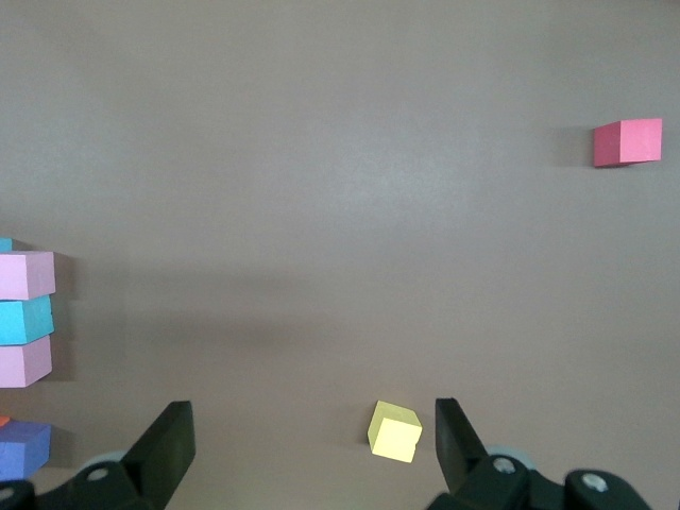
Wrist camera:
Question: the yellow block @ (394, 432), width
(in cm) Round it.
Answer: ~8 centimetres

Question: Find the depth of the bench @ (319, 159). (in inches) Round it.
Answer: ~24 inches

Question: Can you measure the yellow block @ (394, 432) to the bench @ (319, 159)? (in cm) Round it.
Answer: ~42 centimetres

